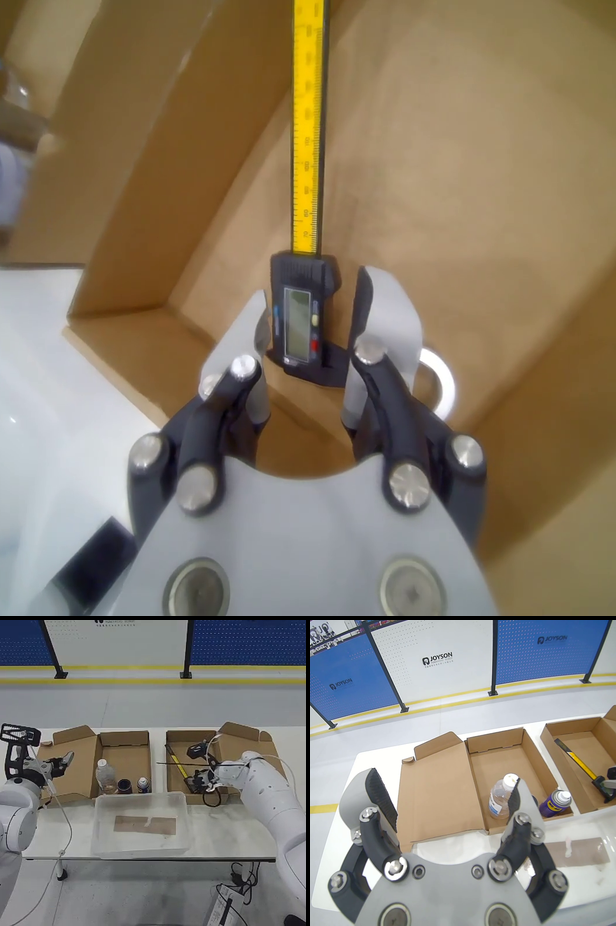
The straight-line distance between the surface at (x=284, y=386) and the surface at (x=528, y=268) is 15.4 cm.
The z-distance from the camera to the surface at (x=110, y=70) is 13.4 cm.
The estimated depth of the surface at (x=180, y=103) from the camera is 11.3 cm.
From where the picture was taken, the surface at (x=171, y=58) is about 15.8 cm away.
